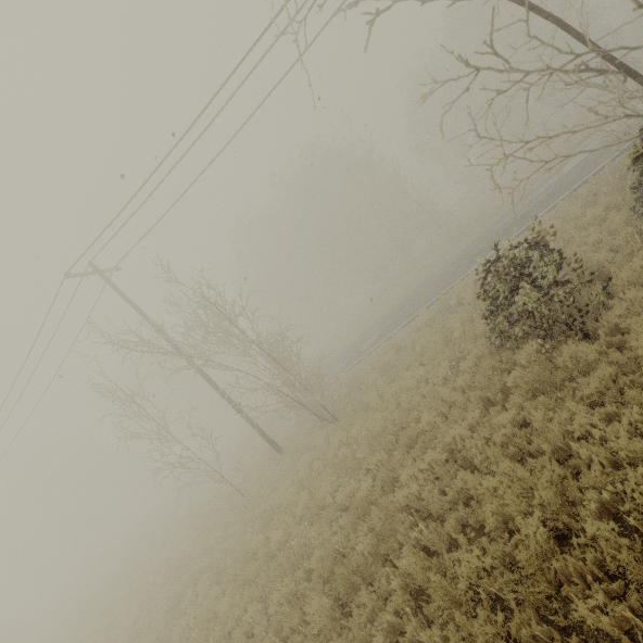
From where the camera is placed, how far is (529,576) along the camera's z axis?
13.3ft

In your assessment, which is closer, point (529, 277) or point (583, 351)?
point (583, 351)

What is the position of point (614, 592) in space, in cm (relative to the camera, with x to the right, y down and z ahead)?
(319, 295, 362)

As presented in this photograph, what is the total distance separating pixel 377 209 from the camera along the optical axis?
31.9m

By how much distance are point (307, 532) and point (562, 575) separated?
6362mm

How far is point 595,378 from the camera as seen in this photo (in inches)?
213

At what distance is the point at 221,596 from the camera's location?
982cm

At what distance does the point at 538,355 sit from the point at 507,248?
8.45 ft

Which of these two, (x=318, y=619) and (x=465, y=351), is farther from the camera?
(x=465, y=351)

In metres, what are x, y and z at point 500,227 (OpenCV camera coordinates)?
(10.01, -5.24, 19.33)

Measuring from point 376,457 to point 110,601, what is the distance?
63.3 feet

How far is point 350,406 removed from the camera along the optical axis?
13.9 m

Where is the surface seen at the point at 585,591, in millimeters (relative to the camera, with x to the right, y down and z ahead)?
(2753, 2806, 3471)

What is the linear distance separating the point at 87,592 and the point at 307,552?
1107 inches

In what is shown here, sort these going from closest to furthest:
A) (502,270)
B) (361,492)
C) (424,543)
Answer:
1. (424,543)
2. (502,270)
3. (361,492)

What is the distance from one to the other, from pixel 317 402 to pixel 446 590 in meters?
9.86

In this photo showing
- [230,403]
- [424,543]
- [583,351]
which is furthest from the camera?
[230,403]

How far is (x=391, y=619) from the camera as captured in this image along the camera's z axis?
200 inches

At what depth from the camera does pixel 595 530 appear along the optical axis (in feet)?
12.6

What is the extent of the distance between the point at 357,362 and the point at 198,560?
12.0 metres

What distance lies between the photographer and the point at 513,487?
492 centimetres

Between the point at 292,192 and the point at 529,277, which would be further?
the point at 292,192
